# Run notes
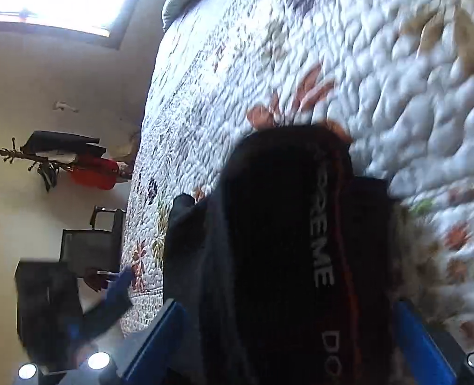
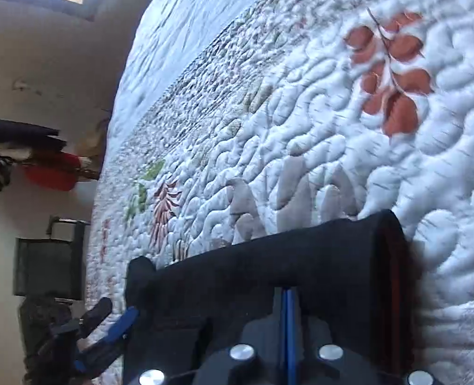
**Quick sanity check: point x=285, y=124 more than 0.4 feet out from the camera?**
Yes

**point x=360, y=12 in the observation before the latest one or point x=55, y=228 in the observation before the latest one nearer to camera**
point x=360, y=12 in the observation before the latest one

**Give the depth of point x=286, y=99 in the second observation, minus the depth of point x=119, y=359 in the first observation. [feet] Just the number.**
0.5

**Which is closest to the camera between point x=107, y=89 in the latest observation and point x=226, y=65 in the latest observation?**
point x=226, y=65 in the latest observation

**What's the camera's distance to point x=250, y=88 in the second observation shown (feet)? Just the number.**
0.9

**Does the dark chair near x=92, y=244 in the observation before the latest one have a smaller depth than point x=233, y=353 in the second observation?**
No

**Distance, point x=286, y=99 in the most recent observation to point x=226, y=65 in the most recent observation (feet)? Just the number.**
0.5

